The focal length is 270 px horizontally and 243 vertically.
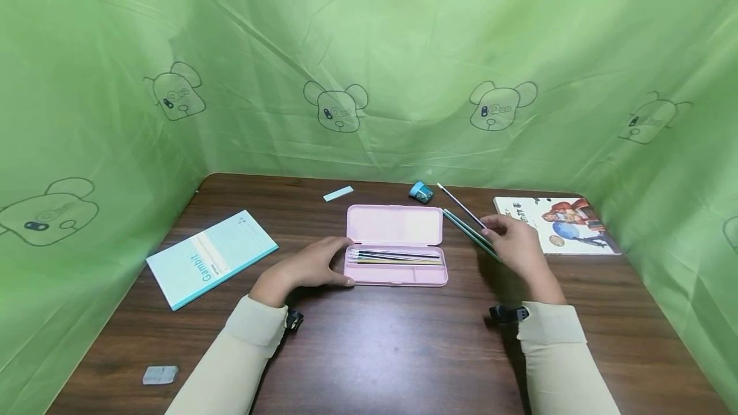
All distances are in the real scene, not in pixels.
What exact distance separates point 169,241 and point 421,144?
0.595 metres

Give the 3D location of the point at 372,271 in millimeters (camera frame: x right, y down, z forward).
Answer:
(3, 141, 524)

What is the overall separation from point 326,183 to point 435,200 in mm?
286

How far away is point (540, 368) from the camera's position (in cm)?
37.7

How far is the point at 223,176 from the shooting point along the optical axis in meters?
0.705

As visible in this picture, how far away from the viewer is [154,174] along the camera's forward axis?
478 mm

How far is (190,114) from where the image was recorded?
0.561 m

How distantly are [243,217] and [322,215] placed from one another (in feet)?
0.576

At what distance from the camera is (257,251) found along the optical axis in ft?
1.801

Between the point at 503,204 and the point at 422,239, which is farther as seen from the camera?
the point at 503,204

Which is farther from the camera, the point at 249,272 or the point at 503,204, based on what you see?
the point at 503,204

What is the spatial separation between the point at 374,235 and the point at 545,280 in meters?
0.306

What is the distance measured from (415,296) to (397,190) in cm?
30.5

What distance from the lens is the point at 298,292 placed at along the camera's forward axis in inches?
19.78

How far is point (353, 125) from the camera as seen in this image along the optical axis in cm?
55.1

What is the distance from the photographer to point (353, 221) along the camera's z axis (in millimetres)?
564

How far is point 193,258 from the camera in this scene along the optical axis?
1.779ft

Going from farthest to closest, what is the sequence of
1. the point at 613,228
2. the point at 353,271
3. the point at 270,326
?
1. the point at 613,228
2. the point at 353,271
3. the point at 270,326

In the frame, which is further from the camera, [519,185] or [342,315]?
[519,185]

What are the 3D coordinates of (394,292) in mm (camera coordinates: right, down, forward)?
(45, 179, 505)

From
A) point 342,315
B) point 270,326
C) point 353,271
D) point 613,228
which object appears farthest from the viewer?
point 613,228

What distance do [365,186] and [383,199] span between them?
0.238ft

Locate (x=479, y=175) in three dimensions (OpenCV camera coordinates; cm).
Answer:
(27.0, -8.7, 66.9)
